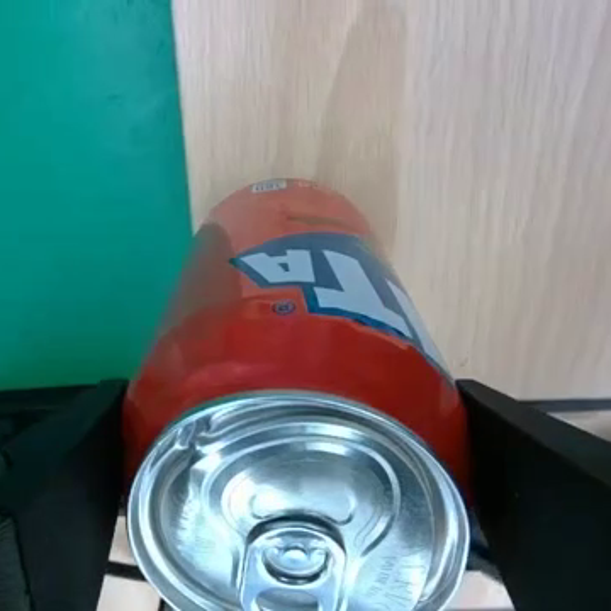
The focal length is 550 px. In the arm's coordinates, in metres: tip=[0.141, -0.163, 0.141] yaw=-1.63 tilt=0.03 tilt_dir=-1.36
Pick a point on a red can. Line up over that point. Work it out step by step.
Red can: pixel (291, 316)
Where the gripper would land: (291, 407)
Gap right in the image ≈ -0.002 m
Gap up in the image ≈ 0.025 m
Image right, in the arm's axes = (cos(yaw), sin(yaw)) = (cos(-1.63), sin(-1.63)) = (-0.059, -0.998)
Image up, in the arm's axes = (-sin(yaw), cos(yaw)) = (0.998, -0.059)
Move = gap right · image right + gap up · image up = -0.002 · (-0.059, -0.998) + 0.025 · (0.998, -0.059) = (0.025, 0.001) m
Target = tip + move = (0.141, -0.163) + (0.025, 0.001) = (0.166, -0.162) m
Length of the move = √(0.025² + 0.001²) = 0.025 m
Lined up already (within 0.02 m)? 0.025 ≥ 0.02, so no
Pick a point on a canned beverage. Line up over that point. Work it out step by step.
Canned beverage: pixel (294, 406)
Where the gripper would land: (291, 407)
Gap right in the image ≈ -0.003 m
Gap up in the image ≈ 0.017 m
Image right, in the arm's axes = (cos(yaw), sin(yaw)) = (cos(-1.63), sin(-1.63)) = (-0.059, -0.998)
Image up, in the arm's axes = (-sin(yaw), cos(yaw)) = (0.998, -0.059)
Move = gap right · image right + gap up · image up = -0.003 · (-0.059, -0.998) + 0.017 · (0.998, -0.059) = (0.017, 0.002) m
Target = tip + move = (0.141, -0.163) + (0.017, 0.002) = (0.158, -0.161) m
Length of the move = √(0.017² + 0.002²) = 0.017 m
Lined up already (within 0.02 m)? 0.017 < 0.02, so yes
